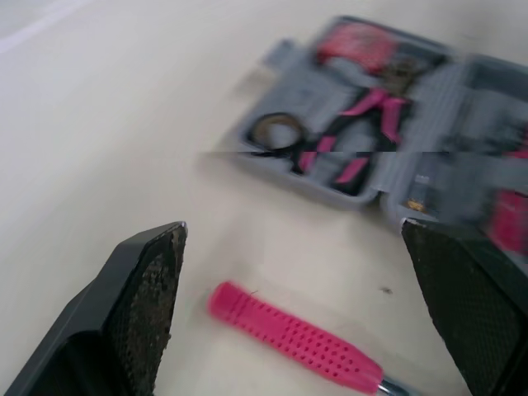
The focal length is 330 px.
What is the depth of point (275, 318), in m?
0.181
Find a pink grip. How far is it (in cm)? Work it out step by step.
Position in the image: (325, 354)
Edge pixels: (212, 296), (380, 382)
Apparent size = √((380 − 212)² + (382 − 296)²) = 189 px
True size ≈ 10.0 cm
Distance from the camera = focal length × true size / apparent size = 330 × 10.0 / 189 = 17.5 cm
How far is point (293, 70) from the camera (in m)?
0.279
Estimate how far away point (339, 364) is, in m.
0.167
